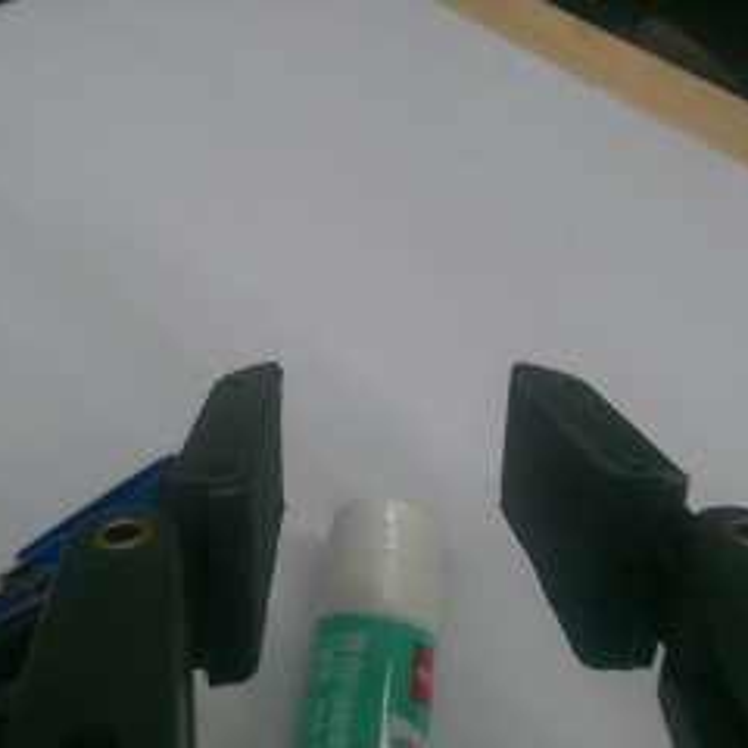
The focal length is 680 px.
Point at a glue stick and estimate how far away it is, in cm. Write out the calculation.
Location: (378, 599)
Edge pixels: (317, 621), (435, 632)
Size in pixels = sqrt((435 - 317)^2 + (632 - 621)^2) = 119 px
True size ≈ 2.4 cm
Distance from the camera = focal length * true size / size in pixels = 680 * 2.4 / 119 = 13.7 cm
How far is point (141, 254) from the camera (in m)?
0.216
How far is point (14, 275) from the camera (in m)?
0.204
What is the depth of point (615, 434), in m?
0.075
